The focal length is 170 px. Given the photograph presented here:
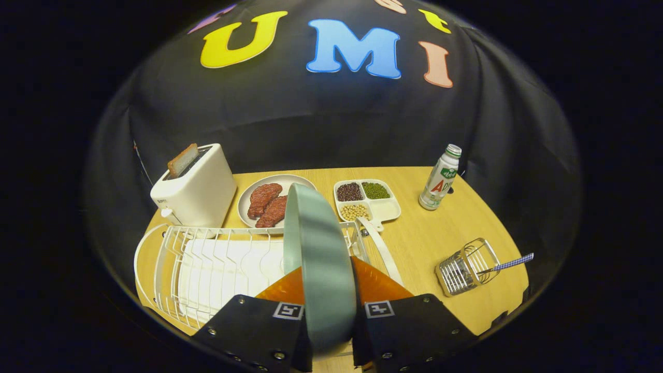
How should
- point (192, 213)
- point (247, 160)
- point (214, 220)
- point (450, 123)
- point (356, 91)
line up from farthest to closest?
1. point (450, 123)
2. point (247, 160)
3. point (356, 91)
4. point (214, 220)
5. point (192, 213)

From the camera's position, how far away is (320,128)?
0.565m

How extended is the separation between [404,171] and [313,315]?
0.600 m

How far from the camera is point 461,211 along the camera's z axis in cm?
40.1

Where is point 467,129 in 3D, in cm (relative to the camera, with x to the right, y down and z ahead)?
(70.4, -39.2, 63.8)

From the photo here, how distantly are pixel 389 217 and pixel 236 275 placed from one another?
346 mm

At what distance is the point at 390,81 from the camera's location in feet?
1.599

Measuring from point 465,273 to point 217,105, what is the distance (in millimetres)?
828

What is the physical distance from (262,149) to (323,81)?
0.354m

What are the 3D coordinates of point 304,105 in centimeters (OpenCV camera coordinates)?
(-10.6, -33.9, 49.4)

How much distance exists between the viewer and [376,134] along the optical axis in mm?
630

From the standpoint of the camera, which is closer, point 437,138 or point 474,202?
point 474,202

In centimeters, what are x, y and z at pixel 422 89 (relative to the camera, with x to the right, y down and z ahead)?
(36.6, -50.3, 52.0)

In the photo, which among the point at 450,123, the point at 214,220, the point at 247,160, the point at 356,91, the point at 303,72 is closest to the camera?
the point at 214,220

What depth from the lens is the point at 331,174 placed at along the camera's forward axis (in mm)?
536

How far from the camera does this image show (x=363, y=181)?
48.1cm

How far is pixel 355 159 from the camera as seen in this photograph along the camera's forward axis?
2.244 ft

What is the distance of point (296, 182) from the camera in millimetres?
460

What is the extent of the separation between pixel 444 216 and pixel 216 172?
585 millimetres

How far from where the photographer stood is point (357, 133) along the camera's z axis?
61.0cm

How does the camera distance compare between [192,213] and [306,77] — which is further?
[306,77]

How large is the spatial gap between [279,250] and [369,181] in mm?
323

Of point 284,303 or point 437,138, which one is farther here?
point 437,138
